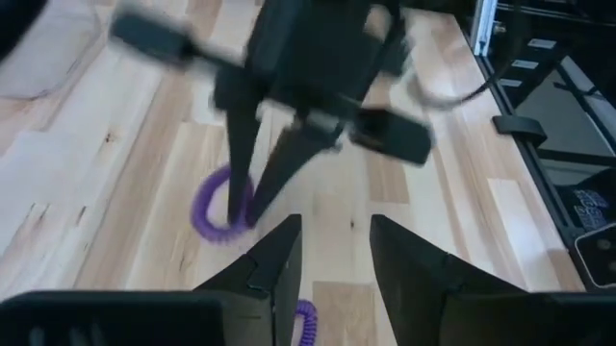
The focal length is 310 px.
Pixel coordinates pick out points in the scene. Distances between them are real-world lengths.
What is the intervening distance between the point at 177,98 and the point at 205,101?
2.8 cm

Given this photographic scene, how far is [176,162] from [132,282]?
0.10 m

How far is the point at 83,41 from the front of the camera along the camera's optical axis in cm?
35.0

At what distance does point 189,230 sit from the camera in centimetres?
24.3

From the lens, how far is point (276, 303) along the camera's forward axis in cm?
6.2

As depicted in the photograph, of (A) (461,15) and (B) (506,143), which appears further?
(A) (461,15)

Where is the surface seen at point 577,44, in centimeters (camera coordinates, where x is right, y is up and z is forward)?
(46.3, 22.8, 53.4)

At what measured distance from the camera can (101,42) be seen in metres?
0.35

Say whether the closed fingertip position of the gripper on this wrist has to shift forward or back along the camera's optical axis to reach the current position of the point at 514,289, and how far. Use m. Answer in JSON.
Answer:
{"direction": "back", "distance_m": 0.050}

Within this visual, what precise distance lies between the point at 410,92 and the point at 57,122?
37.0 centimetres

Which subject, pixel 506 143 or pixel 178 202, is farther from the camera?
pixel 506 143

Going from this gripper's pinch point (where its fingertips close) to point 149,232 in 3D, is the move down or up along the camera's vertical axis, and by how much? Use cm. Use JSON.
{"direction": "down", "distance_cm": 2.4}

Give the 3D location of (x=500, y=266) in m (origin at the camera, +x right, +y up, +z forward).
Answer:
(0.160, -0.076, 0.260)

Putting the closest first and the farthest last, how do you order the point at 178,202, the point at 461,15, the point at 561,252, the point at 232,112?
the point at 232,112, the point at 178,202, the point at 561,252, the point at 461,15

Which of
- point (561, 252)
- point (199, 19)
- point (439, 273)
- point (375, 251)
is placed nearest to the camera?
point (439, 273)

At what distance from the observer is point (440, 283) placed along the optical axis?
0.203 feet

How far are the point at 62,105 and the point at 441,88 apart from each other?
41.5cm

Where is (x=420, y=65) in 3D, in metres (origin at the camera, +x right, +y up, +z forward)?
(0.145, 0.147, 0.411)

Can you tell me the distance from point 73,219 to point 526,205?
396 millimetres

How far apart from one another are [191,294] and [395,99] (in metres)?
0.36

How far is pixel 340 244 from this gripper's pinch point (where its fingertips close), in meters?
0.15

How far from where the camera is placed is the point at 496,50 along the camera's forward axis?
55.0cm

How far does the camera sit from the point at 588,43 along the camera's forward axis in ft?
1.75

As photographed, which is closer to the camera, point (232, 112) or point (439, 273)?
point (439, 273)

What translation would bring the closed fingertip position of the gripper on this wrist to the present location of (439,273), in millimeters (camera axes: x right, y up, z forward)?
(17, -1, -44)

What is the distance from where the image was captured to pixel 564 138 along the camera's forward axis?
1652 millimetres

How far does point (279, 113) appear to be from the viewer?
32.6 centimetres
